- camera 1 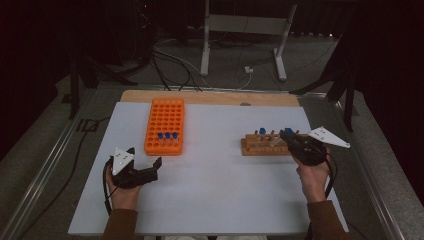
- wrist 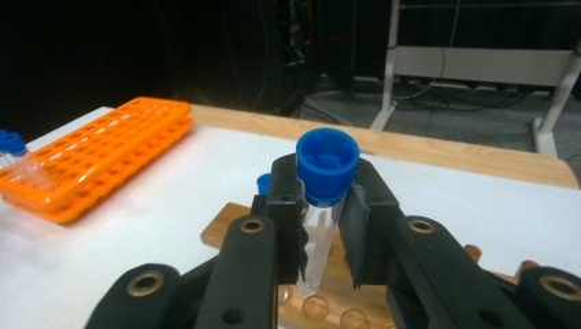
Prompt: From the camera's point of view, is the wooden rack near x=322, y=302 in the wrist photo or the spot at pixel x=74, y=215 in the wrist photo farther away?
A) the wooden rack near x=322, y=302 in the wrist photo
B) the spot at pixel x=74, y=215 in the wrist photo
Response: B

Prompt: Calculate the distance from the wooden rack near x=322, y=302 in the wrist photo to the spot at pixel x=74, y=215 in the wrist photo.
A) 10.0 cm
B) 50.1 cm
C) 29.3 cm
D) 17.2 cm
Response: C

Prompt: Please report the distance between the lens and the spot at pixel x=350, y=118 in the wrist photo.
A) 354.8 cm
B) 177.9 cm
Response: B

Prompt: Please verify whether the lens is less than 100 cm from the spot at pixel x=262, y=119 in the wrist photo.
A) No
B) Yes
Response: B

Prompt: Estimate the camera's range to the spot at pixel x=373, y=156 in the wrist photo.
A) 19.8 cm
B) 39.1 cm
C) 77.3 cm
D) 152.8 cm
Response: B

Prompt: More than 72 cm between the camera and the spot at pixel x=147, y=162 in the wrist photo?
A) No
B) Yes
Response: A

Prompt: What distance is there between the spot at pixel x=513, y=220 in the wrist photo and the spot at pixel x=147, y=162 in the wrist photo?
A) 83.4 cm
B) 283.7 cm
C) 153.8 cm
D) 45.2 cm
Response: D

